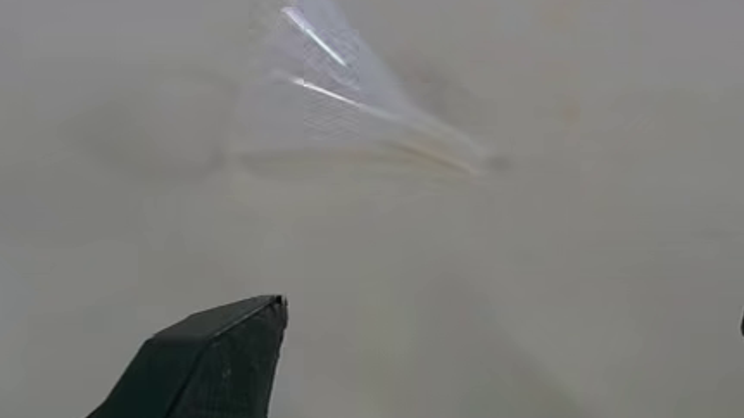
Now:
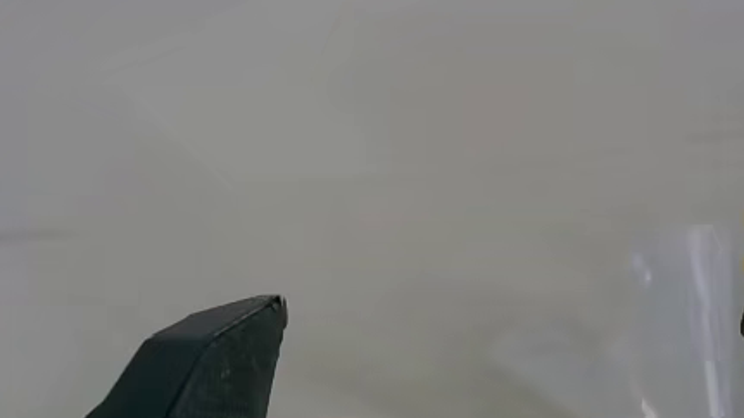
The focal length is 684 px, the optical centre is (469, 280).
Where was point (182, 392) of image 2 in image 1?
on the gripper
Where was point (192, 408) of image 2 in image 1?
on the gripper
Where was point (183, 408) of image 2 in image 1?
on the gripper
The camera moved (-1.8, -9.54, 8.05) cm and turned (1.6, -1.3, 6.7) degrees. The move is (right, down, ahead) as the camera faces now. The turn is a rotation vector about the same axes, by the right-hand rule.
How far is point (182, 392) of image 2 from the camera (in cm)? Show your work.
Match in image 1: it moves with the camera, so can't triangulate
Depth ≈ 6.6 cm
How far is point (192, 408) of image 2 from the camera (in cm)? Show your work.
Match in image 1: it moves with the camera, so can't triangulate
Depth ≈ 6.7 cm
